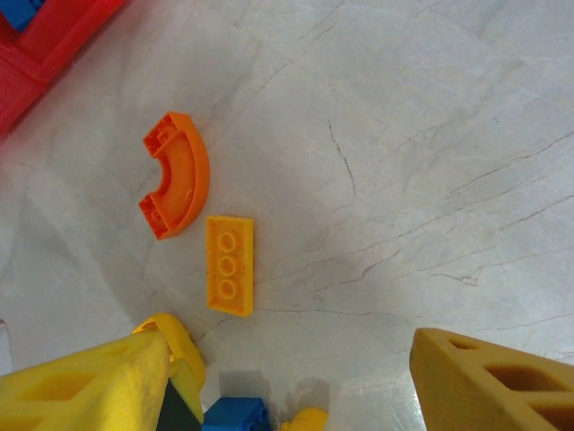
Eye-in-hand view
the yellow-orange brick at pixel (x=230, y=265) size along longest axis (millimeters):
66
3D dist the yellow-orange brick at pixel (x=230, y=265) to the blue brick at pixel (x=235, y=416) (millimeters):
101
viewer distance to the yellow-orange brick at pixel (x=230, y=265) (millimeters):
236
